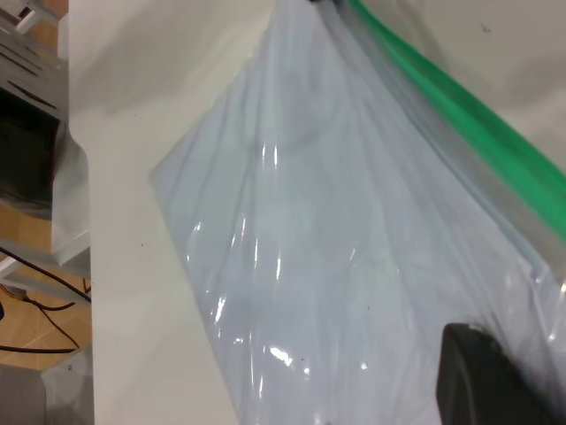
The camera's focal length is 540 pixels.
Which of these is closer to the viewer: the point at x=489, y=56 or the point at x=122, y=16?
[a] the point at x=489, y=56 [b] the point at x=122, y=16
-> a
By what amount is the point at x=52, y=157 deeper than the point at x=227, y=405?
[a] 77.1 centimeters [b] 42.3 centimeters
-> a
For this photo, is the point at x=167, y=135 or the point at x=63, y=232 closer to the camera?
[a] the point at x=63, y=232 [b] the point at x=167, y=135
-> b
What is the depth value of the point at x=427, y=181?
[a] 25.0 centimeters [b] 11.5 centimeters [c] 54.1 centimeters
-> a
